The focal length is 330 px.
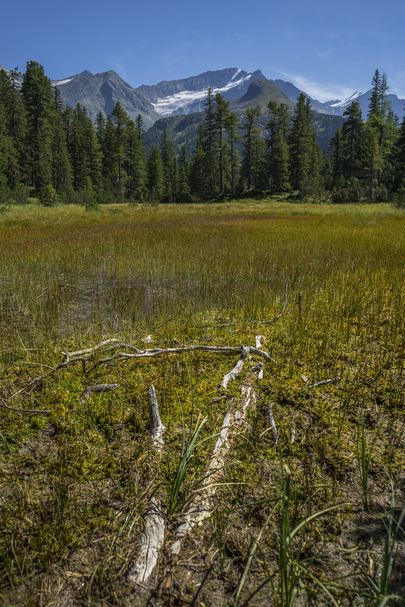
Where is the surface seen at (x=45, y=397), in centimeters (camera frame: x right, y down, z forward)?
(-132, 79, 277)

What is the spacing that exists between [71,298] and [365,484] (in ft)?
16.6

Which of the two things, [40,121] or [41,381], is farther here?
[40,121]

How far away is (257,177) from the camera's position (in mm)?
59875

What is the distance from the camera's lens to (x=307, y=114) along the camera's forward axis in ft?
166

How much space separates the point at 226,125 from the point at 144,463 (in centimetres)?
5384

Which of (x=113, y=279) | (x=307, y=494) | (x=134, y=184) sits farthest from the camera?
(x=134, y=184)

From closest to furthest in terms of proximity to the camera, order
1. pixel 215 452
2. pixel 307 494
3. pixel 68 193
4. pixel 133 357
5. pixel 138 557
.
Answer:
1. pixel 138 557
2. pixel 307 494
3. pixel 215 452
4. pixel 133 357
5. pixel 68 193

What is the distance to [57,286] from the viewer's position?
512 centimetres

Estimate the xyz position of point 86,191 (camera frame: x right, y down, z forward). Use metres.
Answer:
(-13.66, -13.26, 38.91)

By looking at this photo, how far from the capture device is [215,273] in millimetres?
6590

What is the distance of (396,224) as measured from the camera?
13391 millimetres

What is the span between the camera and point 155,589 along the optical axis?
1344 millimetres

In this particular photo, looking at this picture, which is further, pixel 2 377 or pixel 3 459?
pixel 2 377

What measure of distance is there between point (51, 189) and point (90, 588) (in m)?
34.0

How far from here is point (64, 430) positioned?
2357 millimetres

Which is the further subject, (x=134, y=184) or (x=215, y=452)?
(x=134, y=184)

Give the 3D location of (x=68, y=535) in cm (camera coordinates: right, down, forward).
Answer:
(-63, 109, 155)

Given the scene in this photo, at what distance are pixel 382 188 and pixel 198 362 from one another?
4117cm

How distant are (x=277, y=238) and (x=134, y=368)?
8.31 m

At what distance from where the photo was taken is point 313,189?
131 feet

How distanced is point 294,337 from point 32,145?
47719 millimetres

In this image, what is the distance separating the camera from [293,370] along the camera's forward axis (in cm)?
321
